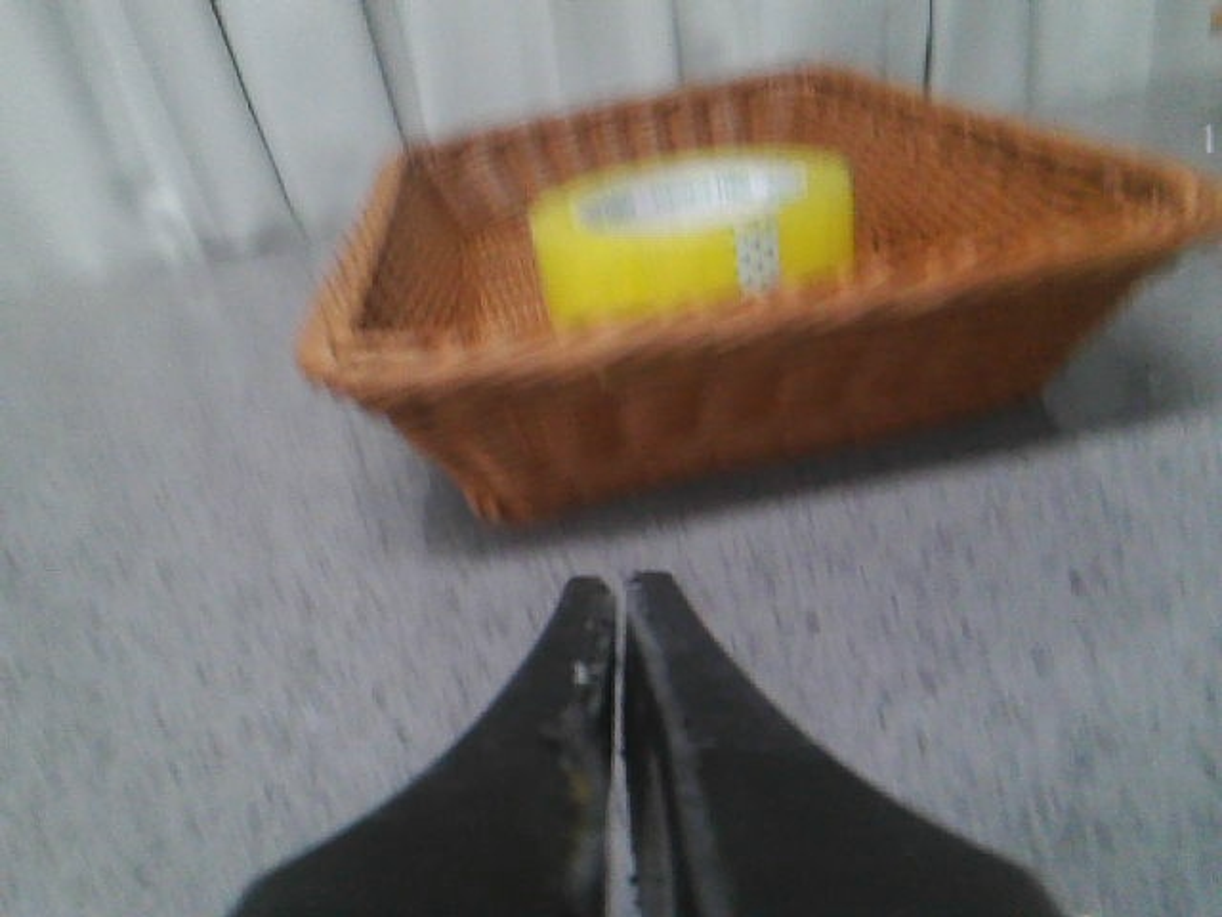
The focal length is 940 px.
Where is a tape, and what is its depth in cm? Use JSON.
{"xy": [692, 234], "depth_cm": 27.9}
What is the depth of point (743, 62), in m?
0.630
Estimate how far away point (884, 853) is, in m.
0.058
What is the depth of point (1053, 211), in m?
0.301
